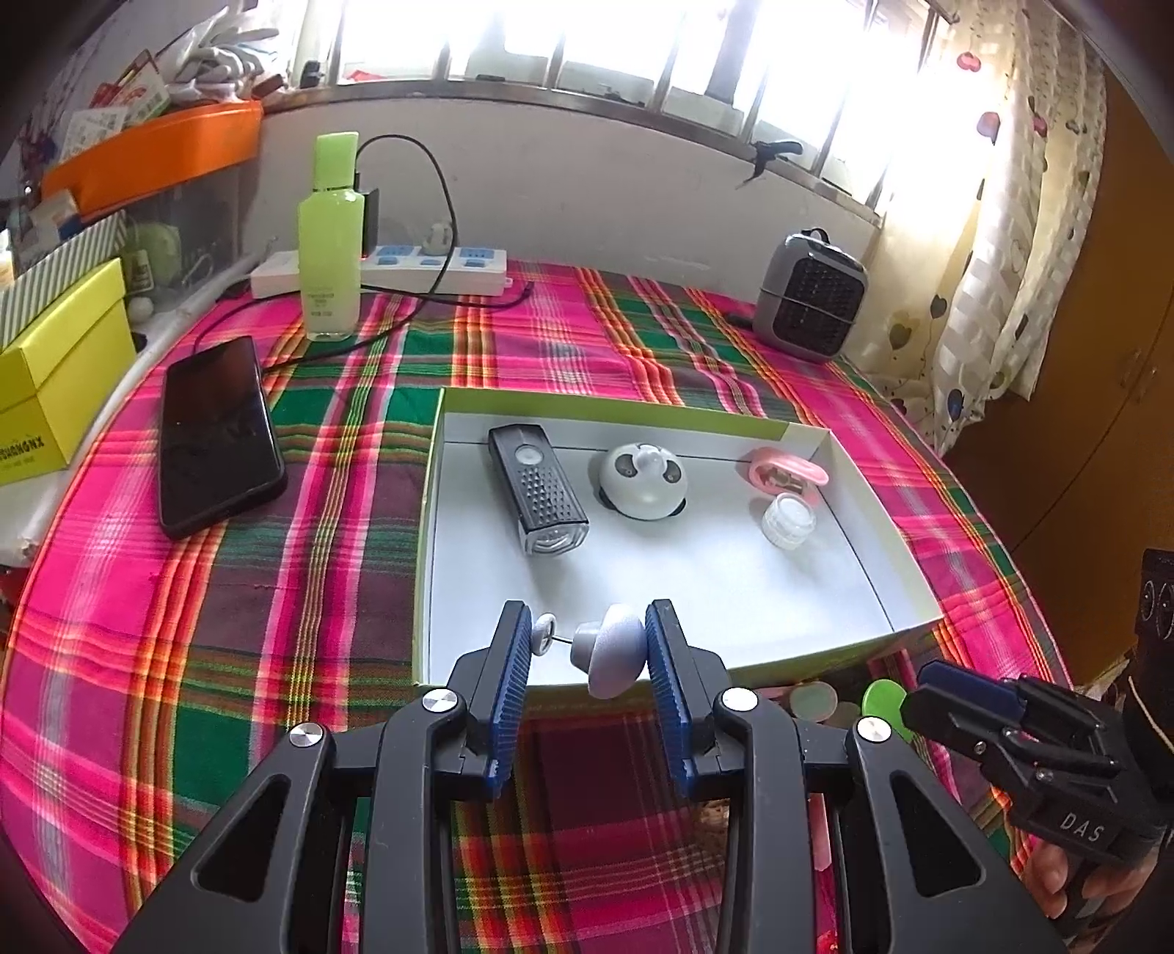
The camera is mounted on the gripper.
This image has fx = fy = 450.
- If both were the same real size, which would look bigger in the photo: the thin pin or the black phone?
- The thin pin
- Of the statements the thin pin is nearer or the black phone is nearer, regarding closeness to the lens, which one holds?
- The thin pin is nearer
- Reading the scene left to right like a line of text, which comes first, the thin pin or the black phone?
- The black phone
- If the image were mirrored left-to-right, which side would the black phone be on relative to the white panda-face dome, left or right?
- Right
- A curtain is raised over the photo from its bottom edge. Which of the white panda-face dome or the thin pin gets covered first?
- The thin pin
